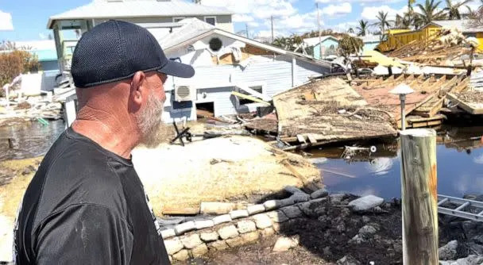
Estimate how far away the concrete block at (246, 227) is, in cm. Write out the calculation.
Edges: (236, 226), (255, 226)
True size ≈ 29.6 cm
Size in the image = 255 - 236 = 19 px
Focal length ≈ 440 px
Distance from the camera = focal length × true size / size in the image = 440 × 29.6 / 19 = 685.5 cm
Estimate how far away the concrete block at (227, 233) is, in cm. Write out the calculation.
Edges: (219, 235), (237, 229)
True size ≈ 29.7 cm
Size in the image = √((237 - 219)² + (235 - 229)²) = 19 px
Distance from the camera = focal length × true size / size in the image = 440 × 29.7 / 19 = 687.8 cm
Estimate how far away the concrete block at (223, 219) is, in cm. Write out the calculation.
Edges: (213, 221), (230, 216)
True size ≈ 29.3 cm
Size in the image = √((230 - 213)² + (221 - 216)²) = 18 px
Distance from the camera = focal length × true size / size in the image = 440 × 29.3 / 18 = 716.2 cm
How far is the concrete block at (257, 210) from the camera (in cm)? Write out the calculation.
Edges: (247, 211), (265, 206)
True size ≈ 31.1 cm
Size in the image = √((265 - 247)² + (211 - 206)²) = 19 px
Distance from the camera = focal length × true size / size in the image = 440 × 31.1 / 19 = 720.2 cm
